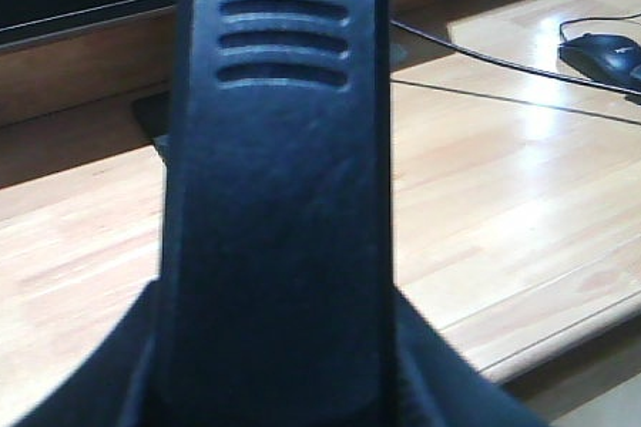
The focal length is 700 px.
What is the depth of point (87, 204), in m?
0.644
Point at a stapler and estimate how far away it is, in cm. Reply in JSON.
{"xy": [275, 153], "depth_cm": 9.8}
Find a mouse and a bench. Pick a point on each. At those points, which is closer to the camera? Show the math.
Mouse: pixel (603, 53), depth: about 75.4 cm
Bench: pixel (543, 195), depth: about 59.7 cm
Depths: 59.7 < 75.4
Closer: bench
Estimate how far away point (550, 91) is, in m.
0.748
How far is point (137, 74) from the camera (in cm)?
83.0
